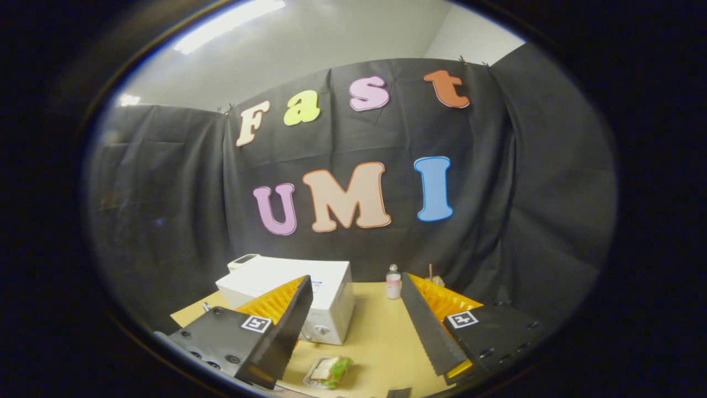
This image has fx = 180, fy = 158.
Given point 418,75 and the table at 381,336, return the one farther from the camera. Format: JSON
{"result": "point 418,75"}
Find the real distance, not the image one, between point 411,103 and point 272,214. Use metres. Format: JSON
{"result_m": 0.915}
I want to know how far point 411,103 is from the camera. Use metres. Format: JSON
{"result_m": 0.646}
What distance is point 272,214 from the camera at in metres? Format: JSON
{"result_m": 0.860}
